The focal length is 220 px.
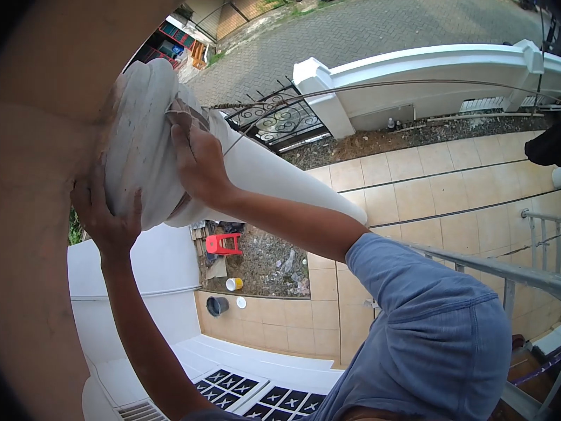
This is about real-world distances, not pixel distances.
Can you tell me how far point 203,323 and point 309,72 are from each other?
13.748 feet

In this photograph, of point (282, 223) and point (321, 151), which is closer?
point (282, 223)

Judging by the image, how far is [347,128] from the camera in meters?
2.33

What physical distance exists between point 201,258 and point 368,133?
3.60 meters

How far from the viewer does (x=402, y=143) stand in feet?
7.55

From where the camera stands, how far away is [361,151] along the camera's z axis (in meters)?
2.53

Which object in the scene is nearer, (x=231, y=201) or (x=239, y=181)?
(x=231, y=201)

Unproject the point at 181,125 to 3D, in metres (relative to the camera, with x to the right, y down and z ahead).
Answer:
(-0.123, -0.103, 0.229)

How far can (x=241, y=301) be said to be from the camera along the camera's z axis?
3.19 m

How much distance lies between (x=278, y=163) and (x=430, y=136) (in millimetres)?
2606

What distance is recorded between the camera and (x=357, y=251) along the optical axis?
0.992 feet

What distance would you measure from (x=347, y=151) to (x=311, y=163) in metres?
0.55

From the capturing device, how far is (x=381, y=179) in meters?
2.27

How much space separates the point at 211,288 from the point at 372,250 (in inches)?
155.06

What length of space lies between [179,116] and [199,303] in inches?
167.20

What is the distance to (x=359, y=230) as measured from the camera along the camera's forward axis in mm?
326

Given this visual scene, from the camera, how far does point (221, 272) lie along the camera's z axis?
3.57 m

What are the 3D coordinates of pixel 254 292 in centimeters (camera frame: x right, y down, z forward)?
(-43.7, 132.7, 330.8)

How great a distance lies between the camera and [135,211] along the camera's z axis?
227mm

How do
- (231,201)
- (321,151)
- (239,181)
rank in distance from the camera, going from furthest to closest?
(321,151) → (239,181) → (231,201)

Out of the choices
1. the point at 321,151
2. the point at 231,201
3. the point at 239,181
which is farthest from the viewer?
the point at 321,151

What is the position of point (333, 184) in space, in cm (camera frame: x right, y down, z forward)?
(65.5, -32.1, 262.1)
